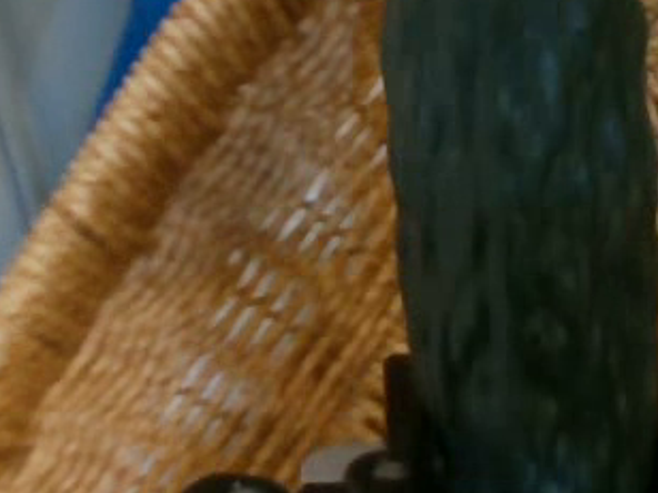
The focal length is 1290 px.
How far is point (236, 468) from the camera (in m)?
0.252
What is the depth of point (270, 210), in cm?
23.8
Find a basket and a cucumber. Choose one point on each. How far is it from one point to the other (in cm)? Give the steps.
Basket: at (191, 319), depth ≈ 23.9 cm
Cucumber: at (524, 158), depth ≈ 13.6 cm
Difference in the image plane ≈ 5.0 cm
Depth difference = 23.9 − 13.6 = 10.3 cm
Straight-line distance = √(difference in the image plane² + depth difference²) = √(5.0² + 10.3²) = 11.4 cm
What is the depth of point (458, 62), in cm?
13.6
